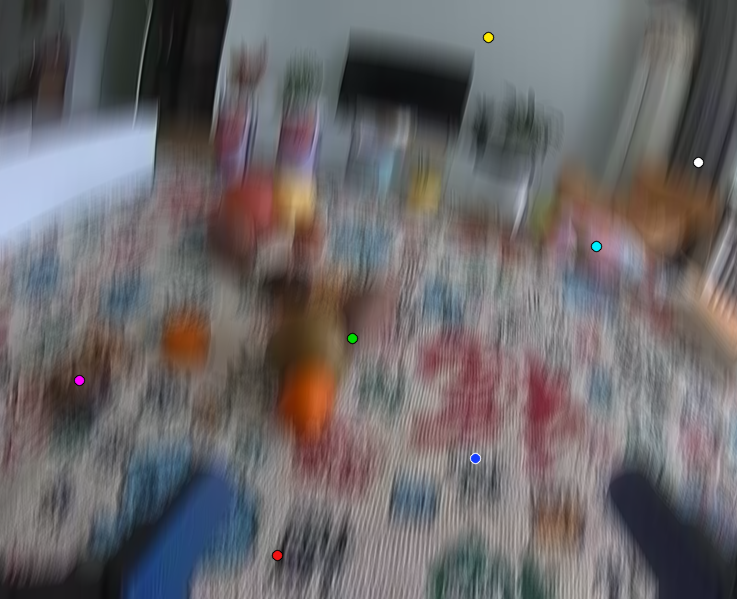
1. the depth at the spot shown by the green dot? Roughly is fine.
28 cm.
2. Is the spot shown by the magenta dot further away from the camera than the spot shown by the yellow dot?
No.
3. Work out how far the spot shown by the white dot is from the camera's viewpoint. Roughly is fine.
196 cm.
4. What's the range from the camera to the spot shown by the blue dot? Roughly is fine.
22 cm.
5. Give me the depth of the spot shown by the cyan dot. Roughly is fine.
53 cm.
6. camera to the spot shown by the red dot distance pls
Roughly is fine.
16 cm.
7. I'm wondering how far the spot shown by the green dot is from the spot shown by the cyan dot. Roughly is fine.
40 cm.
